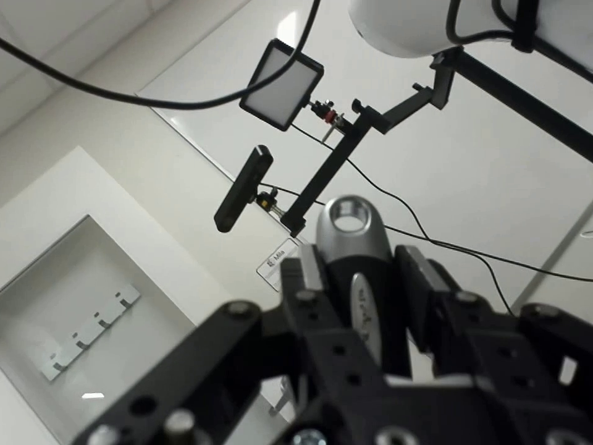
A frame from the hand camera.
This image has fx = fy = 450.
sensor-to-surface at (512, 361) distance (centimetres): 10
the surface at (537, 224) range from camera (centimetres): 179
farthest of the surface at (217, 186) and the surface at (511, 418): surface at (217, 186)
